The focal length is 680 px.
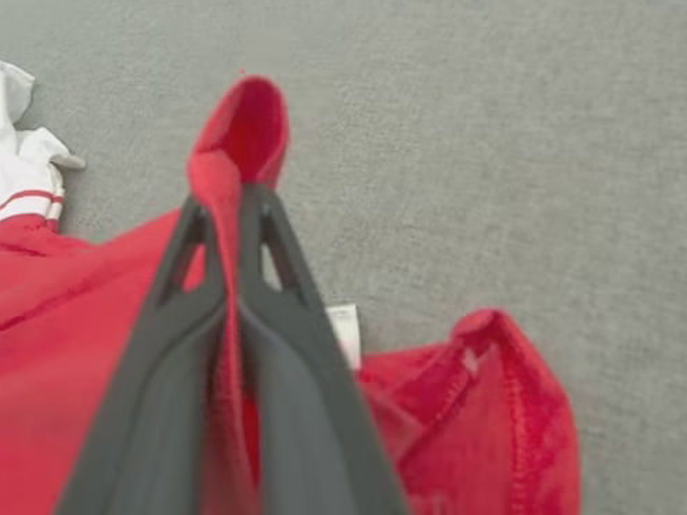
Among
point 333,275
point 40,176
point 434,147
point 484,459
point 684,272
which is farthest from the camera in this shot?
point 40,176

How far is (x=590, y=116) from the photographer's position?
0.262 m

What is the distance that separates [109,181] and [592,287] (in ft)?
0.701

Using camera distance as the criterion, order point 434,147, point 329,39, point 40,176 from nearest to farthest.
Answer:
1. point 434,147
2. point 40,176
3. point 329,39

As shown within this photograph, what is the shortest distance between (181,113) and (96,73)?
9.2 cm

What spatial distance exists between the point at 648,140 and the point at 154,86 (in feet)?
0.782

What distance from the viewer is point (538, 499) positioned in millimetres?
185

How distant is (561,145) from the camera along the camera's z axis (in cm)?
25.7

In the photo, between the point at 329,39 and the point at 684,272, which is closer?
the point at 684,272

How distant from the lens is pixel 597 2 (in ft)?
1.000

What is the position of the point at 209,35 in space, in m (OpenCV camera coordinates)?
(-0.077, -0.129, 0.374)

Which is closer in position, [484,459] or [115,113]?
[484,459]

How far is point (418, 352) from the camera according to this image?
0.708 ft

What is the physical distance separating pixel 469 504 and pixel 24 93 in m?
0.332

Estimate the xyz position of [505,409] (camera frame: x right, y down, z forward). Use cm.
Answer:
(4.2, 4.0, 19.6)

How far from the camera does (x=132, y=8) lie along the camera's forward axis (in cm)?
43.0

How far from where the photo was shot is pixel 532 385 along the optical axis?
0.647 feet

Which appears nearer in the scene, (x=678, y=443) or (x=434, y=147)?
(x=678, y=443)

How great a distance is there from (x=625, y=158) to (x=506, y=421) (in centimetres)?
10.8

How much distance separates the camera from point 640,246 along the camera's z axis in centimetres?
22.5

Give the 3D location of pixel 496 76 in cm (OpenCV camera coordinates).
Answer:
(6.4, -7.6, 28.8)

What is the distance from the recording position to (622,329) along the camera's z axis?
0.212m

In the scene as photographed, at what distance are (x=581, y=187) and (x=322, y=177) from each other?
0.096 meters
